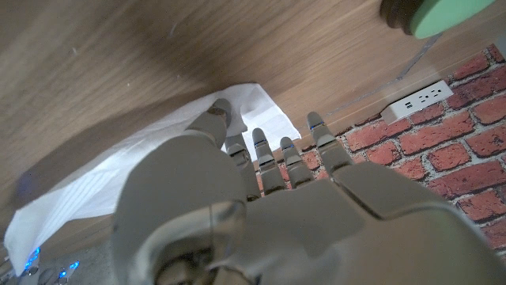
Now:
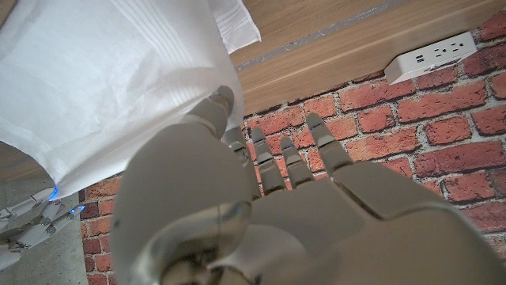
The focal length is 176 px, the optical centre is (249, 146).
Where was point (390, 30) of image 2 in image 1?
[381, 96]
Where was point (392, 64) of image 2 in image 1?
[386, 109]
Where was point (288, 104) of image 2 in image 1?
[303, 151]
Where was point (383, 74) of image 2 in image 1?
[380, 116]
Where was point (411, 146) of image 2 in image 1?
[420, 174]
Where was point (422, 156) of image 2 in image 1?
[432, 182]
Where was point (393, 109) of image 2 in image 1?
[396, 144]
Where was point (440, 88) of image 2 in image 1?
[432, 121]
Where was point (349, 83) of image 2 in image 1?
[353, 126]
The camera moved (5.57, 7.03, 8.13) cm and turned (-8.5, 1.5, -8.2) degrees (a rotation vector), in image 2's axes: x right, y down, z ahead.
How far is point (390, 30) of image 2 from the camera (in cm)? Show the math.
Same point in image 1: (381, 96)
Lens distortion: small, but non-square pixels can throw off triangulation
Depth by eye ≈ 31.5 cm
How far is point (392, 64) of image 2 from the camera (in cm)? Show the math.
Same point in image 1: (386, 109)
Lens distortion: small, but non-square pixels can throw off triangulation
Depth by eye ≈ 44.0 cm
